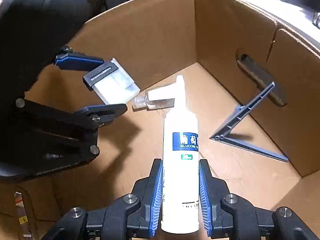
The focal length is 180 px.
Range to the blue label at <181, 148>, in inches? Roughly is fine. 4 in
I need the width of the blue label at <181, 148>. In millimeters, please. 11 mm
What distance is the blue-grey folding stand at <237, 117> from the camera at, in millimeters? 198 mm
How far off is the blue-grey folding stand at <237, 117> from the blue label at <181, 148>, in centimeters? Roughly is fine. 11 cm
